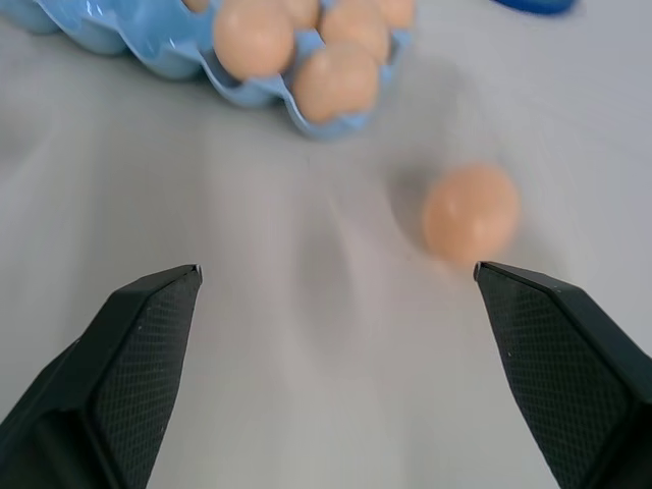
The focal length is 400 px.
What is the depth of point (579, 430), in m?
0.064
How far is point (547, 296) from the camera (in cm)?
7.4
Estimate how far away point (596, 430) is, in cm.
6.1
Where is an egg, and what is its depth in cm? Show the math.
Location: (472, 209)
Edges: (423, 214), (519, 214)
Span in the image = 519 − 423 = 96 px
Actual span ≈ 4.5 cm
Distance = focal length × actual span / span in the image = 400 × 4.5 / 96 = 18.8 cm
